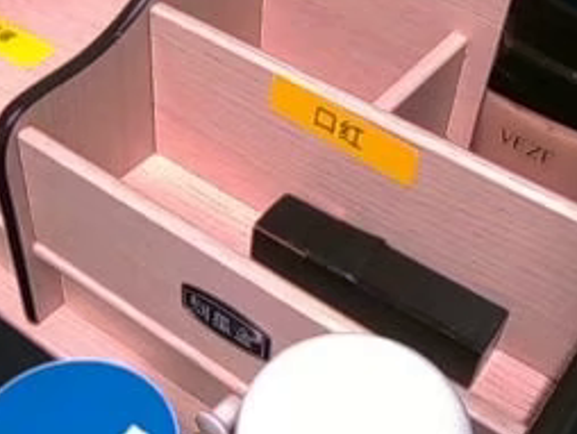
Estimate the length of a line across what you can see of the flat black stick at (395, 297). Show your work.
Real span ≈ 7.7 cm
Edge pixels: (259, 219), (489, 351)
Span in pixels = sqrt((489 - 259)^2 + (351 - 219)^2) = 265 px
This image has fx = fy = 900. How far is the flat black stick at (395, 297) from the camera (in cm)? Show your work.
Depth = focal length * real span / span in pixels = 900 * 7.7 / 265 = 26.2 cm
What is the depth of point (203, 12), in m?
0.301
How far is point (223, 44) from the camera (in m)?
0.265
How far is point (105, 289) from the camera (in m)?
0.271
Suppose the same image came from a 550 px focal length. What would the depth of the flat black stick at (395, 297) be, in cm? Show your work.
Depth = focal length * real span / span in pixels = 550 * 7.7 / 265 = 16.0 cm
